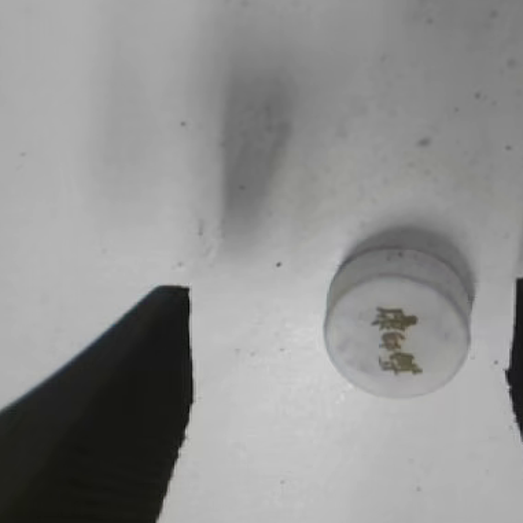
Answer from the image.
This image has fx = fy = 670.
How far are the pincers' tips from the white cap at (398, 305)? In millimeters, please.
12

